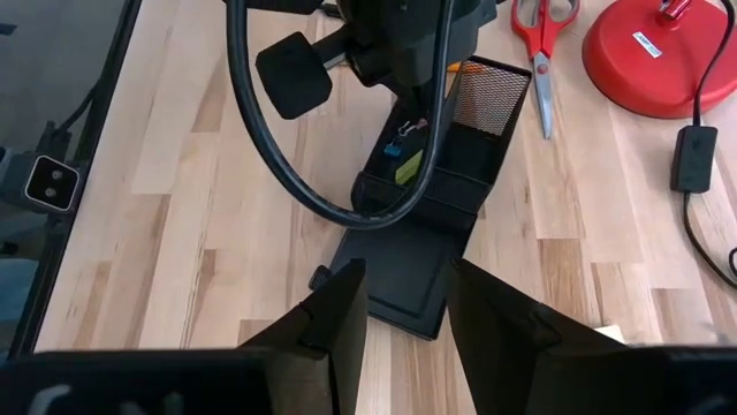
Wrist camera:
Operator: For the red-handled scissors at [541, 19] to stay on its side of the gripper but get farther away, must it move right or left in the camera's view?
Options: left | right
Robot: right
Operator: Between the red-handled scissors at [541, 19] and the image centre, which has the larger pixel x-coordinate, the centre or the object?
Options: the object | the centre
Robot: the object
